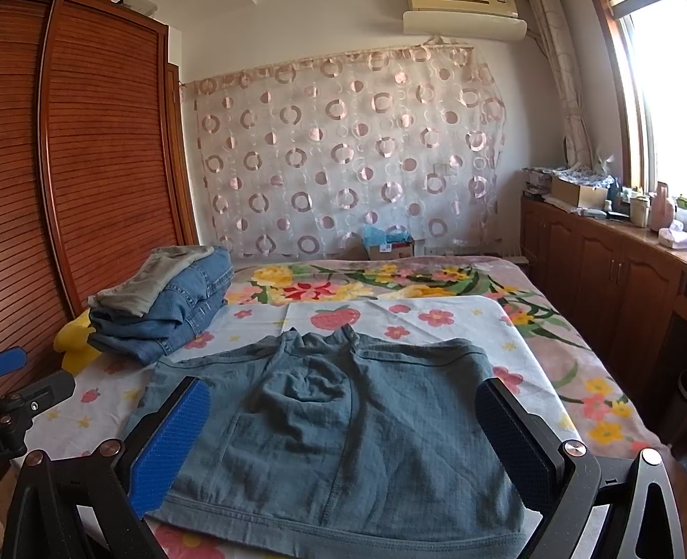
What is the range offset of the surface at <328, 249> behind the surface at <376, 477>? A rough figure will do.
208 centimeters

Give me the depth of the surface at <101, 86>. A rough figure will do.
80 centimeters

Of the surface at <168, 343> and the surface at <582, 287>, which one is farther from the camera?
The surface at <582, 287>

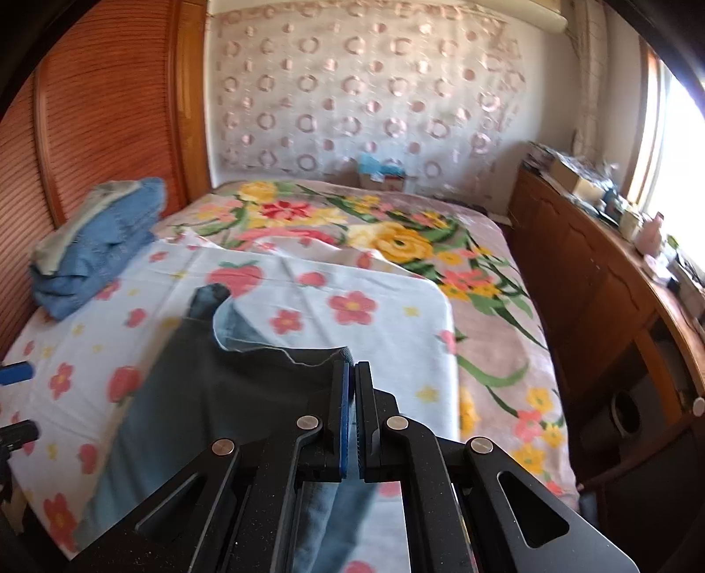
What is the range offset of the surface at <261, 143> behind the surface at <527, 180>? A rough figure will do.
37 centimeters

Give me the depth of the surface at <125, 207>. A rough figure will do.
31 centimeters

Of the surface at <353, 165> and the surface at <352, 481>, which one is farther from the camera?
The surface at <353, 165>

